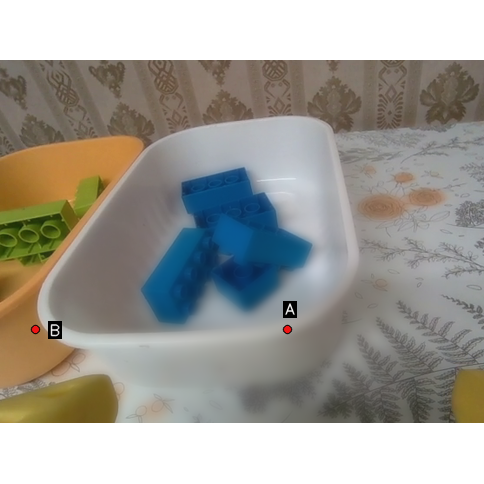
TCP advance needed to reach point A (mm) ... 42
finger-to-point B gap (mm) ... 165
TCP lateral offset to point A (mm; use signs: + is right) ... 2
